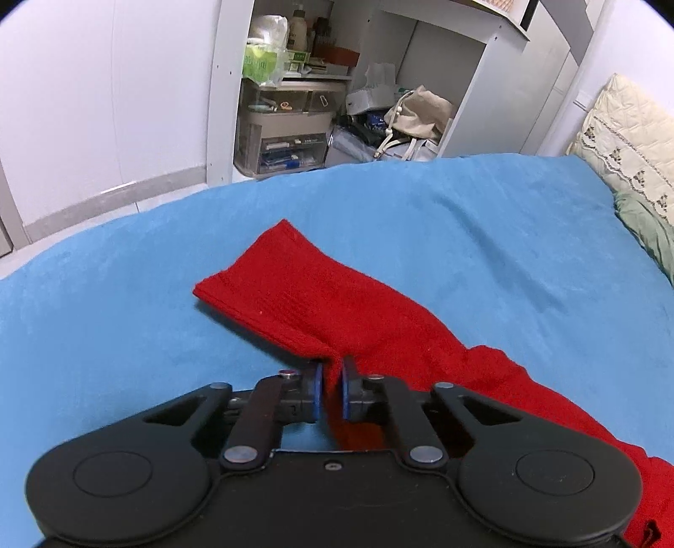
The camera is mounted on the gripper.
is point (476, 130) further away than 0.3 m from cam yes
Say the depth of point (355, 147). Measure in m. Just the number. 0.766
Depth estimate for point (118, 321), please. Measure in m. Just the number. 0.146
